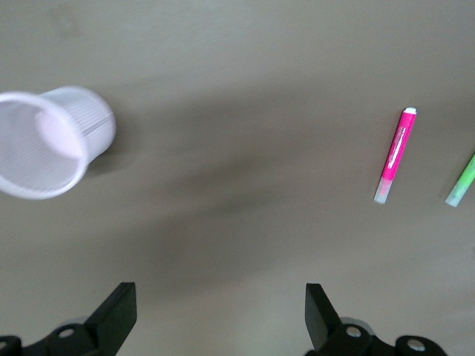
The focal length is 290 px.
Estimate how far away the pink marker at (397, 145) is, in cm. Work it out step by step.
Physical size ≈ 13.5 cm
Edge pixels: (377, 203), (411, 107)
Size in pixels = √((411 - 377)² + (203 - 107)²) = 102 px
Distance from the camera = focal length × physical size / size in pixels = 290 × 13.5 / 102 = 38.4 cm
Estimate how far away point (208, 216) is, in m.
0.39
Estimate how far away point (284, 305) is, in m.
0.47
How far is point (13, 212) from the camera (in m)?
0.36
